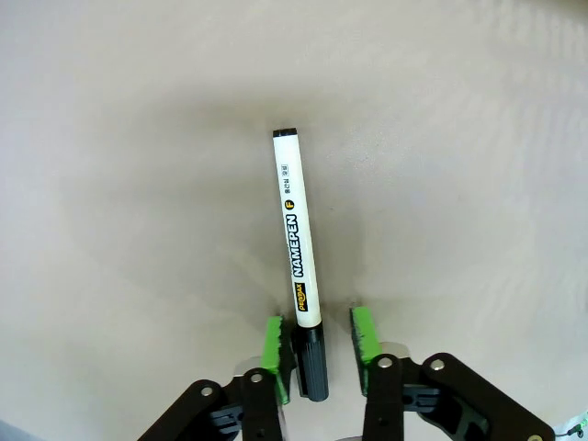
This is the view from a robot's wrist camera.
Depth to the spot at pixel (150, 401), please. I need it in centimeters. Around 18.4 cm.
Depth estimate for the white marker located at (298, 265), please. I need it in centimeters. Around 14.3 cm.
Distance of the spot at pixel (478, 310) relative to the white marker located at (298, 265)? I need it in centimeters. Around 10.6 cm.
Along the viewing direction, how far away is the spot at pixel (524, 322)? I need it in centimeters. Around 16.4 cm.
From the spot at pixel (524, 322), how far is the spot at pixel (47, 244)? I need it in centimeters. Around 28.5 cm.
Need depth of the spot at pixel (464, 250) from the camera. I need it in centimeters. Around 15.0 cm.
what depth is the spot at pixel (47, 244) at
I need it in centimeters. Around 15.2 cm.
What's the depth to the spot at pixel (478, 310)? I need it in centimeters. Around 16.1 cm.
